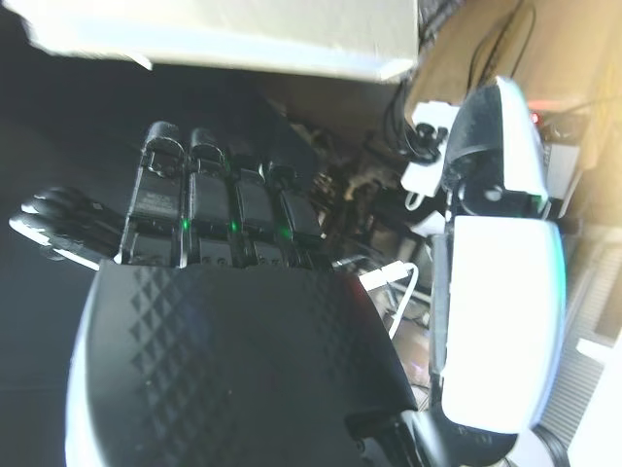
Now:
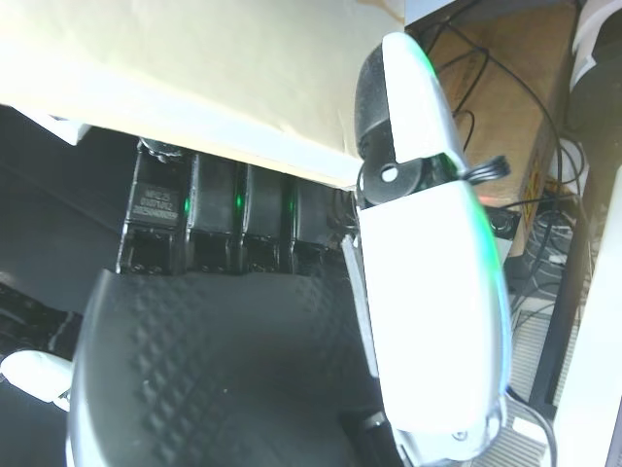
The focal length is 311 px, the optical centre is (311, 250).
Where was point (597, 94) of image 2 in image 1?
out of view
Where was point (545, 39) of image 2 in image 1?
out of view
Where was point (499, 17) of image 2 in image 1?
out of view
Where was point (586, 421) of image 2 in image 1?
out of view
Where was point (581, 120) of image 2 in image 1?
out of view
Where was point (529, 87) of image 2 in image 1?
out of view
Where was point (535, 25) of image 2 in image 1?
out of view
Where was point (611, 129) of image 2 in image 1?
out of view
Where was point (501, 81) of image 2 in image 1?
out of view
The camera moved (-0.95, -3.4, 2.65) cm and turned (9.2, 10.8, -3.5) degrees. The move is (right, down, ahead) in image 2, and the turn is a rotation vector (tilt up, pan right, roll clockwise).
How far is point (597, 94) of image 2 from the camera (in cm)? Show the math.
In image 1: out of view, so can't triangulate
Depth by eye ≈ 46.7 cm
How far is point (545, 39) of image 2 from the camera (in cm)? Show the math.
In image 1: out of view, so can't triangulate
Depth by eye ≈ 50.3 cm
